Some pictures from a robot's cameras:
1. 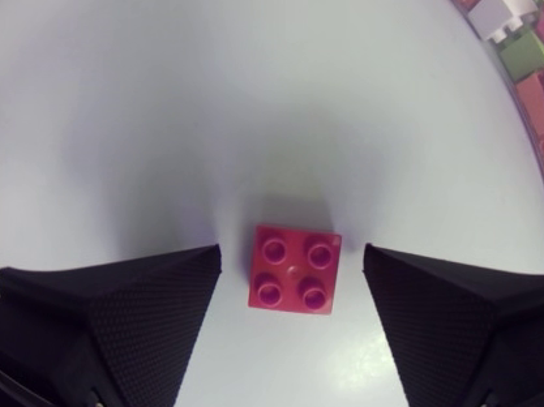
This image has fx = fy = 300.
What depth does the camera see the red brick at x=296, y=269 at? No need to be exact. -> Around 10 centimeters.
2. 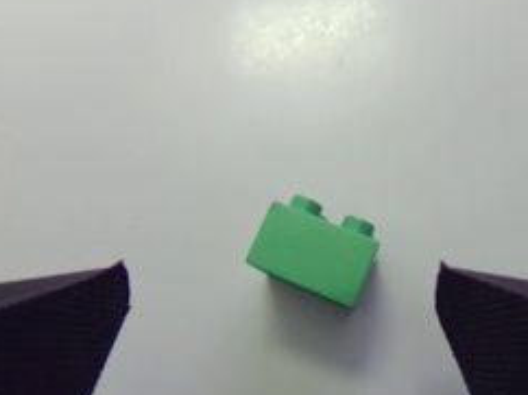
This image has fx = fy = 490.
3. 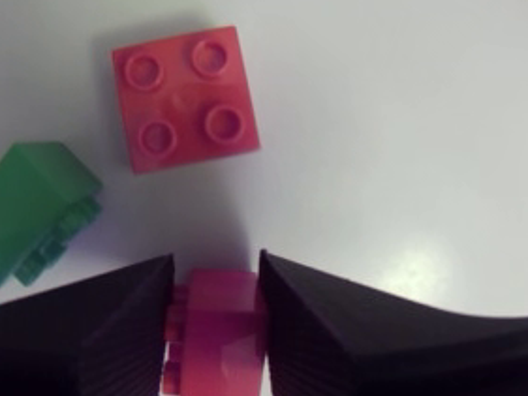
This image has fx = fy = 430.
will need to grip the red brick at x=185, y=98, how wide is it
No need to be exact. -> Around 3 centimeters.
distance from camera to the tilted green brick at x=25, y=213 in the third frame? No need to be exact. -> Around 9 centimeters.
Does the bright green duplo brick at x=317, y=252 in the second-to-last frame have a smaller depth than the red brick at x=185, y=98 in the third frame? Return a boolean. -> False
